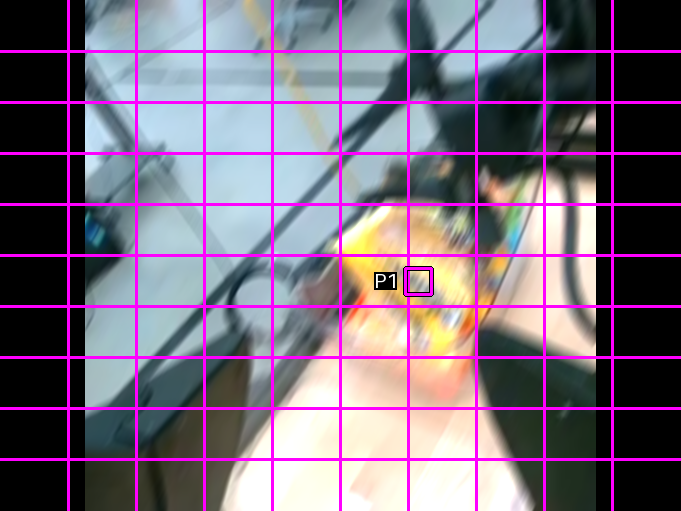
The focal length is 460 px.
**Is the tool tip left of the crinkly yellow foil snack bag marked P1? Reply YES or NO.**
YES.

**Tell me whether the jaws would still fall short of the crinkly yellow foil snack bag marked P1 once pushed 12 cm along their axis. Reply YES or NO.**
YES.

